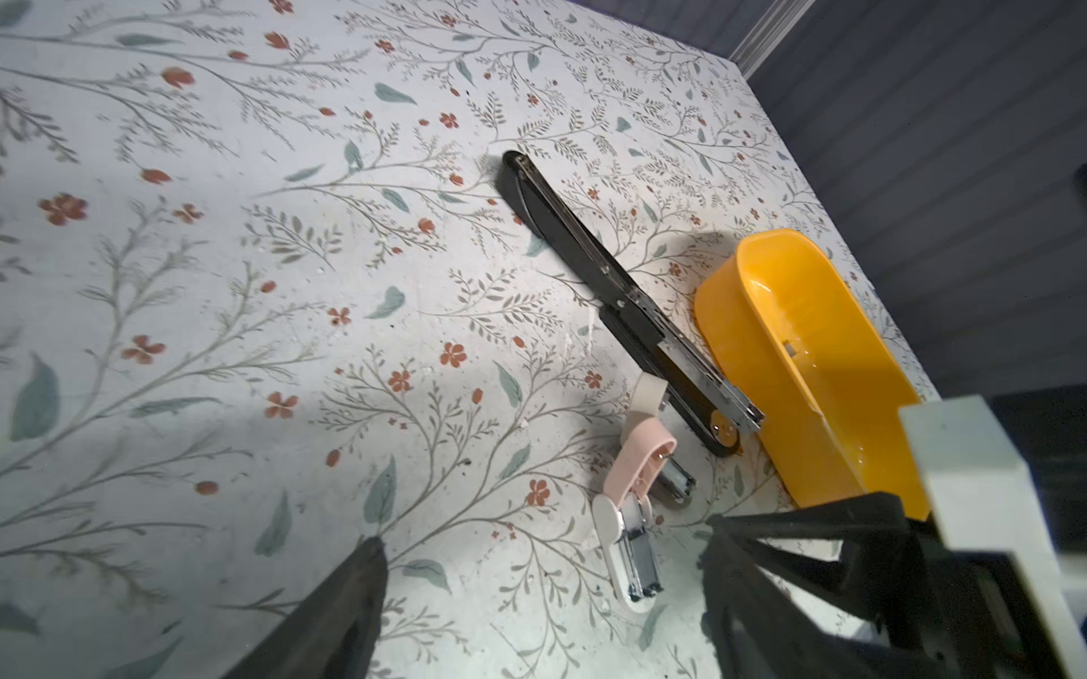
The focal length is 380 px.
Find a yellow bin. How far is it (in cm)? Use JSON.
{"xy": [794, 380], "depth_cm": 28.4}
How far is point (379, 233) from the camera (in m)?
0.254
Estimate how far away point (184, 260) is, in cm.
20.0
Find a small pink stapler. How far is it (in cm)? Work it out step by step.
Position in the image: (620, 505)
Edges: (621, 601), (643, 372)
Apparent size = √((643 - 621)² + (601 - 372)²) = 230 px
Physical size ≈ 13.2 cm
Depth = focal length × physical size / apparent size = 380 × 13.2 / 230 = 21.8 cm
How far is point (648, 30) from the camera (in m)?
0.631
